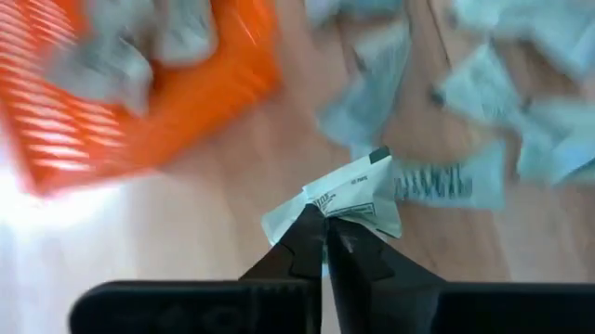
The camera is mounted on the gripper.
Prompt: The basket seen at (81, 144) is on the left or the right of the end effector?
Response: left

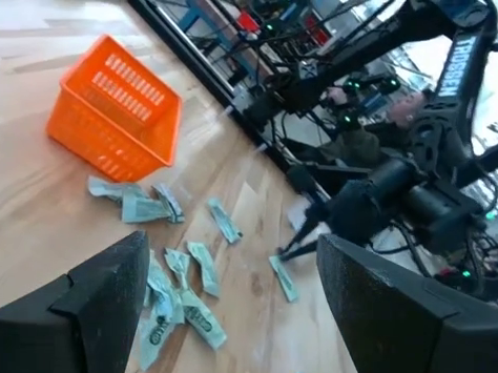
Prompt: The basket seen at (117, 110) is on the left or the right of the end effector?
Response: left

